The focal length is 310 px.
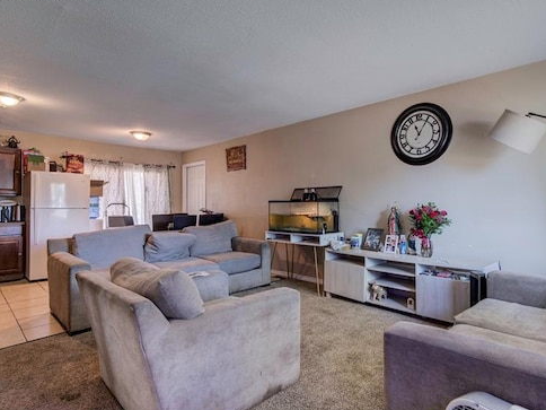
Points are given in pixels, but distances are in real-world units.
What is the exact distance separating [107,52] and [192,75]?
0.67 meters

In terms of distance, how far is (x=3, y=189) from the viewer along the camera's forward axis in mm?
5095

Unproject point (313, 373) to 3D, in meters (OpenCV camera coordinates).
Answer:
(0.27, 1.07, 2.03)

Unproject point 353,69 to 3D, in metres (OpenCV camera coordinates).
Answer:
(0.72, -1.20, 2.69)

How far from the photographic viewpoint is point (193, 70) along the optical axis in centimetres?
283

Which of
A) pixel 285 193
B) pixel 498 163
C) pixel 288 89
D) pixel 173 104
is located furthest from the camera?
pixel 285 193

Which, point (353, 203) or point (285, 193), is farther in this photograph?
point (285, 193)

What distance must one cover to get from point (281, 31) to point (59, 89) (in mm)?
2582

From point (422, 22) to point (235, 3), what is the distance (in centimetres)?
120

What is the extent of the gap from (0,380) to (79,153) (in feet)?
15.2

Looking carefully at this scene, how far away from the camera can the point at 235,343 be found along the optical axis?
160 centimetres

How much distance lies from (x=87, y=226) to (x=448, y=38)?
17.7 ft

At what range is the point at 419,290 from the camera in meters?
2.78

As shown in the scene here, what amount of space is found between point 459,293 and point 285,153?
300 cm

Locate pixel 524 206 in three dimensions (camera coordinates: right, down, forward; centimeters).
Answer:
(217, 1, 250)

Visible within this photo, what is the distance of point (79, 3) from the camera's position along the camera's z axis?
6.39 ft

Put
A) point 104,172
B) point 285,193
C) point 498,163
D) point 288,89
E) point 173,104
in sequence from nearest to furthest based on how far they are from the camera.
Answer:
point 498,163 → point 288,89 → point 173,104 → point 285,193 → point 104,172

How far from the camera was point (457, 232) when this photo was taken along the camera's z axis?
115 inches

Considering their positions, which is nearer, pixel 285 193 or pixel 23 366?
pixel 23 366

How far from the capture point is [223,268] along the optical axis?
374 centimetres

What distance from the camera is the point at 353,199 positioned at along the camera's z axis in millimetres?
3800

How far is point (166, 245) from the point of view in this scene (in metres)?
3.82

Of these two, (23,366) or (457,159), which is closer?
(23,366)
